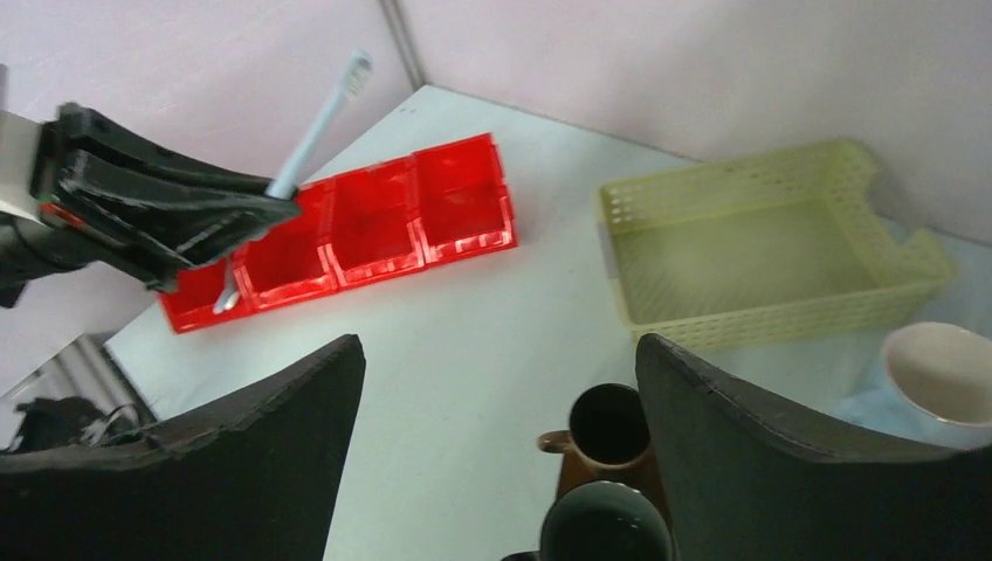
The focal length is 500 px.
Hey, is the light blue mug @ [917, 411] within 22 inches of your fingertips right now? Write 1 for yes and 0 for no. 1
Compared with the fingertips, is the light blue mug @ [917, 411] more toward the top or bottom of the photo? bottom
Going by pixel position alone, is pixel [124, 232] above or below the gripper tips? above
